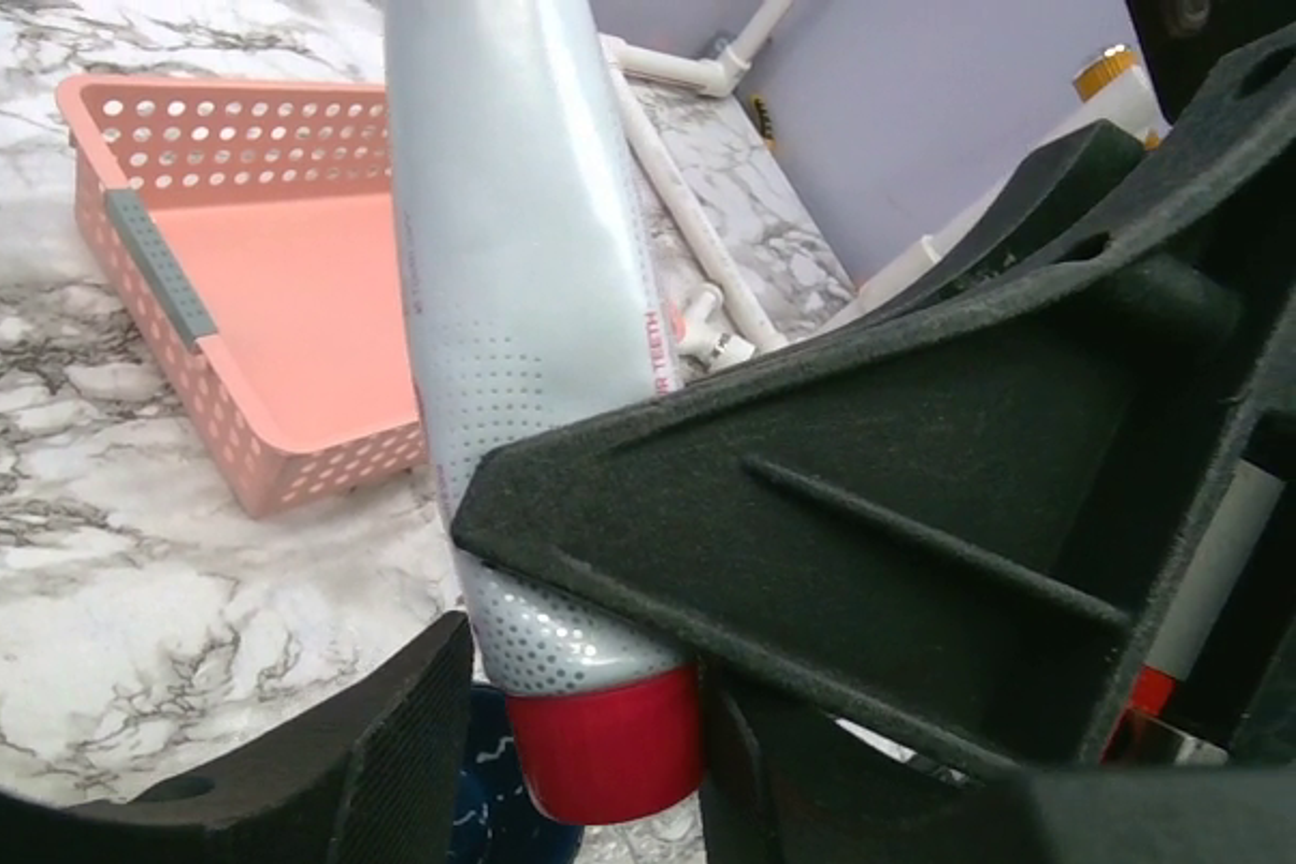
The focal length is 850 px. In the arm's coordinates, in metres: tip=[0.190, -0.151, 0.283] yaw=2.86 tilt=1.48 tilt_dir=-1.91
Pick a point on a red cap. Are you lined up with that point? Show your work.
Red cap: pixel (577, 733)
Where the gripper would land if lowered straight down: (577, 632)
Gap right in the picture ~ -0.014 m
Gap up in the picture ~ -0.029 m
Picture right, in the arm's axes = (cos(yaw), sin(yaw)) = (cos(2.86), sin(2.86)) = (-0.961, 0.278)
Picture up, in the arm's axes = (-sin(yaw), cos(yaw)) = (-0.278, -0.961)
Move = gap right * picture right + gap up * picture up = -0.014 * (-0.961, 0.278) + (-0.029) * (-0.278, -0.961) = (0.022, 0.024) m
Goal = tip + move = (0.190, -0.151) + (0.022, 0.024) = (0.212, -0.127) m
Distance to move = sqrt(0.022**2 + 0.024**2) = 0.033 m
Lined up (within 0.02 m)? 0.033 >= 0.02, so no
